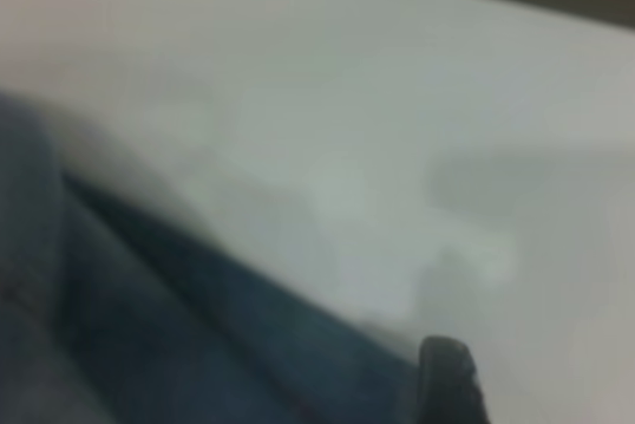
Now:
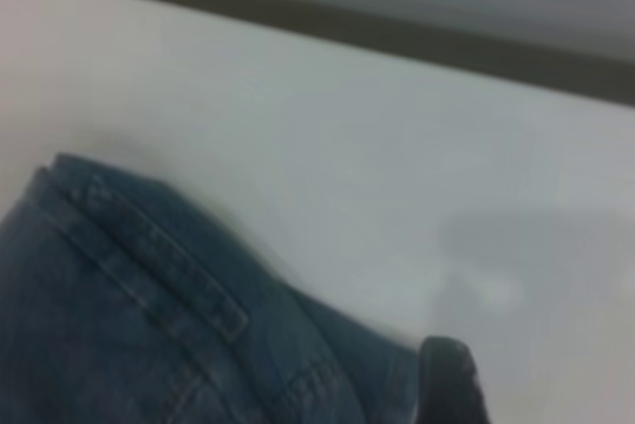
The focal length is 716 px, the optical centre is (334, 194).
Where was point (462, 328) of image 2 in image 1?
[526, 341]
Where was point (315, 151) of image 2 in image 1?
[339, 111]
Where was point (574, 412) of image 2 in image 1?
out of view
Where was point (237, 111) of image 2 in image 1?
[239, 58]
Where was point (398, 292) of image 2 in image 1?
[445, 293]
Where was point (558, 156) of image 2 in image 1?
out of view
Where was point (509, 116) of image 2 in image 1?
[589, 67]
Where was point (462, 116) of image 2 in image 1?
[527, 66]
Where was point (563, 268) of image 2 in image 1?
out of view
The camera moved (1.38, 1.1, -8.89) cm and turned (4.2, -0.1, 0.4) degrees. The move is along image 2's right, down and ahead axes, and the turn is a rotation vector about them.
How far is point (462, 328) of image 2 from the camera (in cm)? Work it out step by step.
In image 1: (526, 341)
Lens distortion: small
Corrected for the turn = (526, 341) rotated by (-4.2, 0.1, -0.4) degrees = (532, 395)
Parallax in x = 532 - 462 = 70 px
Pixels from centre = 532 - 334 = 198 px
Depth = (focal length * move right - pixels from centre * move ahead) / parallax = (716 * 1.38 - 198 * (-8.89)) / 70 = (988.08 - (-1760.22)) / 70 = 2748.3 / 70 = 39.3 cm
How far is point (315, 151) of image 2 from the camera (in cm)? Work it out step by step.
In image 1: (339, 111)
Lens distortion: small
Corrected for the turn = (339, 111) rotated by (-4.2, 0.1, -0.4) degrees = (340, 164)
Parallax in x = 340 - 315 = 25 px
Pixels from centre = 340 - 334 = 6 px
Depth = (focal length * move right - pixels from centre * move ahead) / parallax = (716 * 1.38 - 6 * (-8.89)) / 25 = (988.08 - (-53.34)) / 25 = 1041.42 / 25 = 41.7 cm
